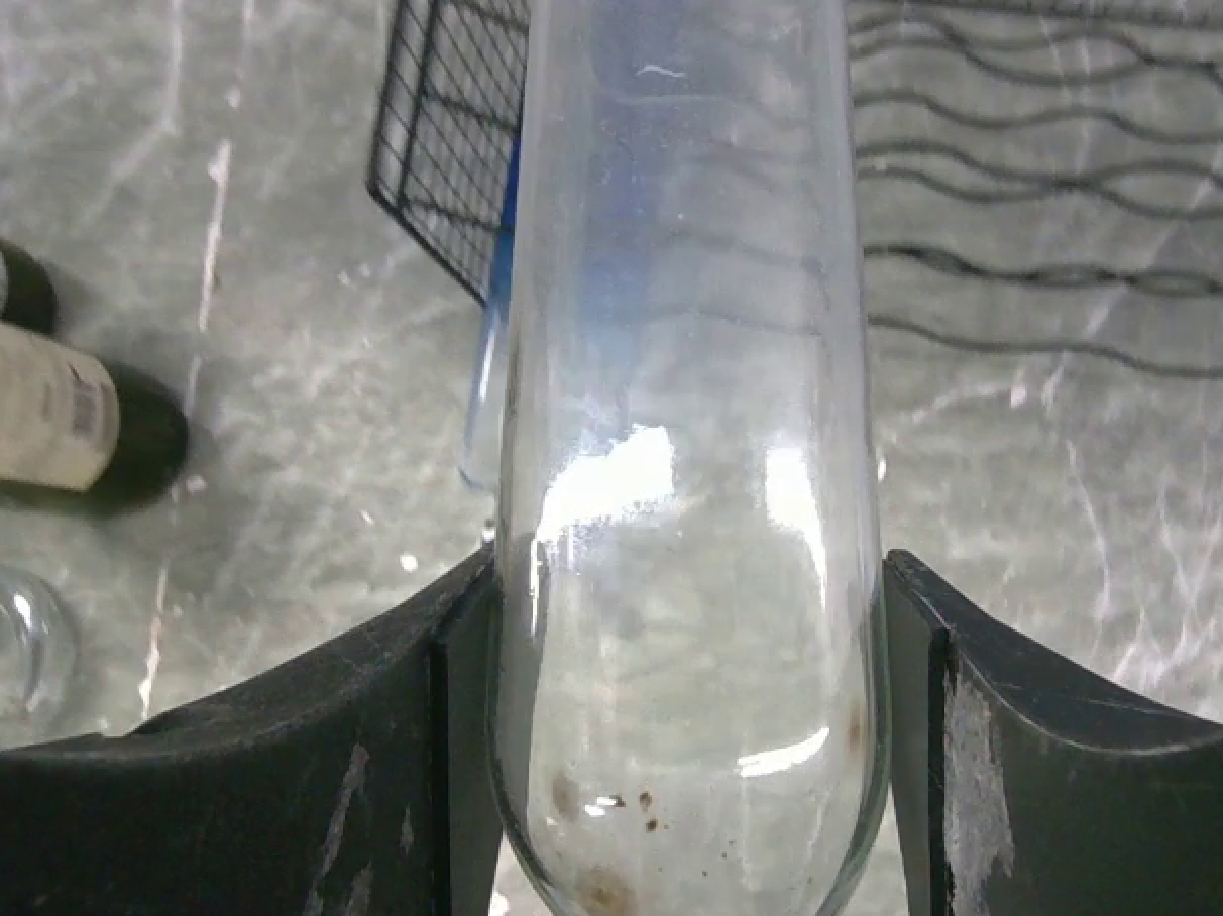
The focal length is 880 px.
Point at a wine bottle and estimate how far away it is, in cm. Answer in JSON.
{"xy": [17, 422], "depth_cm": 31.8}
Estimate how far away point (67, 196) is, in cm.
44.2
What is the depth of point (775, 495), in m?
0.122
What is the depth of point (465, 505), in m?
0.416
